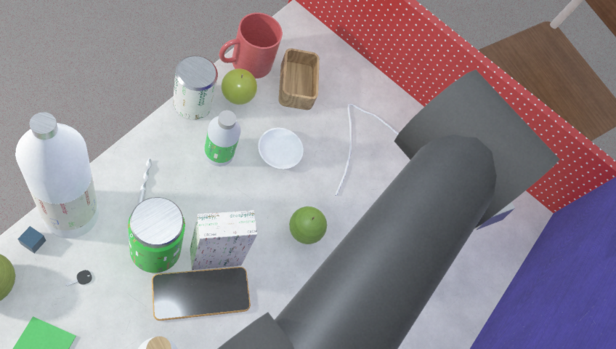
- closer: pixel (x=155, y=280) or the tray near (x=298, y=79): Pixel (x=155, y=280).
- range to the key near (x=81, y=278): 95.0 centimeters.
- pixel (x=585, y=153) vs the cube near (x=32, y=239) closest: The cube near (x=32, y=239).
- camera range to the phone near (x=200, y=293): 98.0 centimeters.
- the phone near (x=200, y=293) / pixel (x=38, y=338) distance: 25.0 centimeters.
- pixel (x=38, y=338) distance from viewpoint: 89.7 centimeters.
